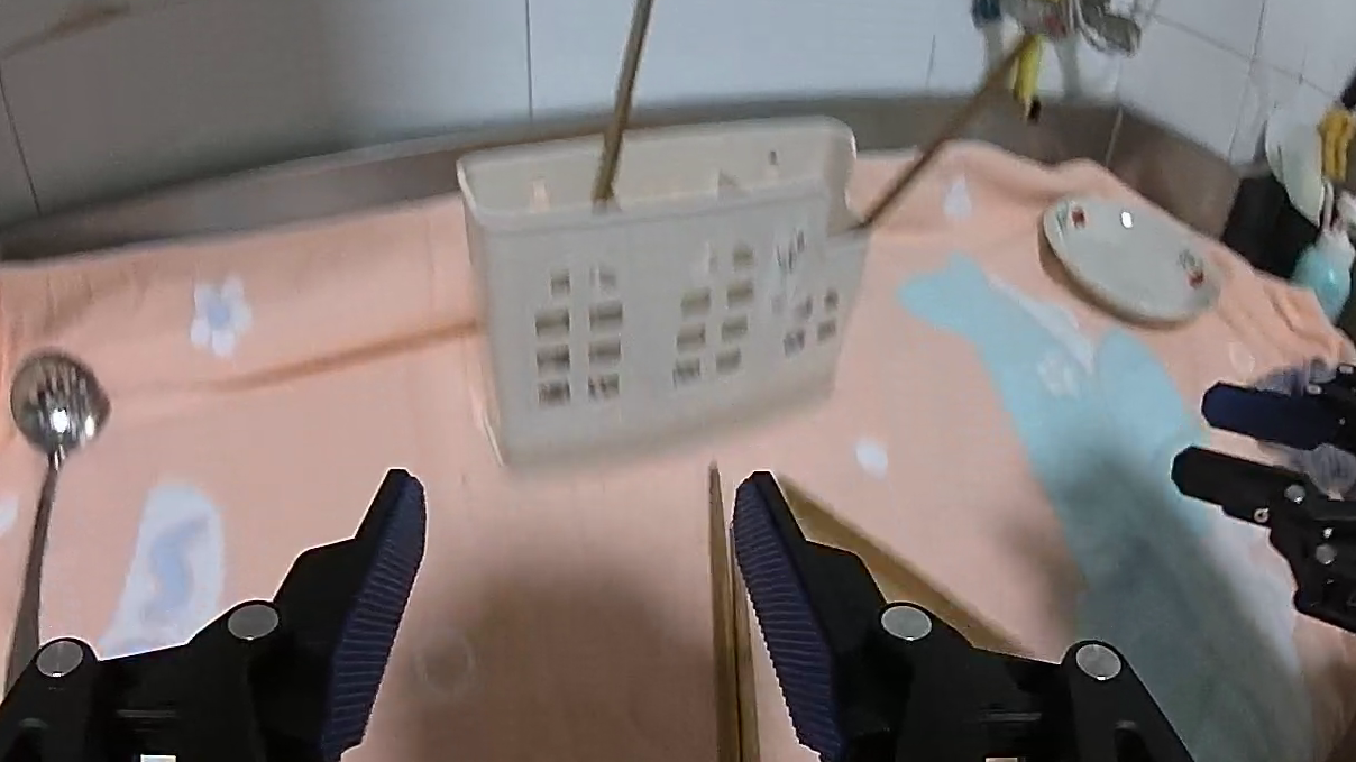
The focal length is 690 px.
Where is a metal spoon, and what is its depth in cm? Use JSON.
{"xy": [57, 398], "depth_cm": 32.1}
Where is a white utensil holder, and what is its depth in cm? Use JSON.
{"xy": [694, 302], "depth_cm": 29.0}
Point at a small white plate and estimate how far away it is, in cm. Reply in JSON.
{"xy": [1124, 251], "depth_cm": 48.6}
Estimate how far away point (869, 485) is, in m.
0.321
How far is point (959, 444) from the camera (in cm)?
34.0
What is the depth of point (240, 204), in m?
0.360
